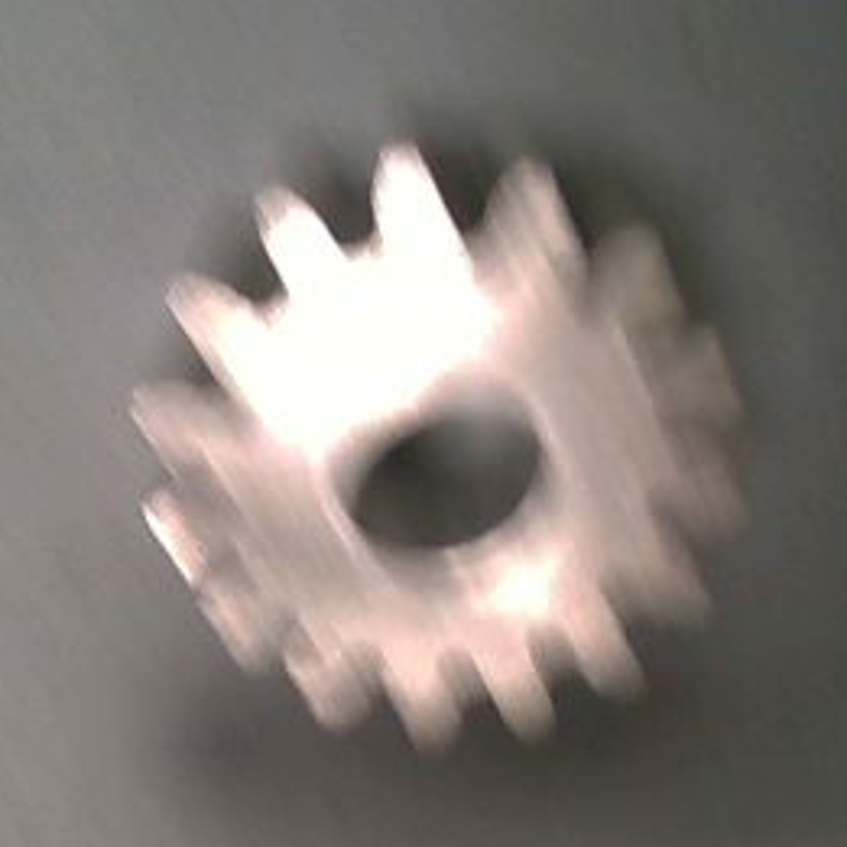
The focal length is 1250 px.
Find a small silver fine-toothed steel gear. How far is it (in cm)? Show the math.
Position in the image: (407, 329)
Edge pixels: (196, 591), (683, 305)
Apparent size = √((683 - 196)² + (591 - 305)²) = 565 px
Real size ≈ 4.9 cm
Distance from the camera = focal length × real size / apparent size = 1250 × 4.9 / 565 = 10.8 cm
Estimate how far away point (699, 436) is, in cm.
10.8
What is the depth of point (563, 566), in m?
0.11
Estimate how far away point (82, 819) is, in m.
0.12
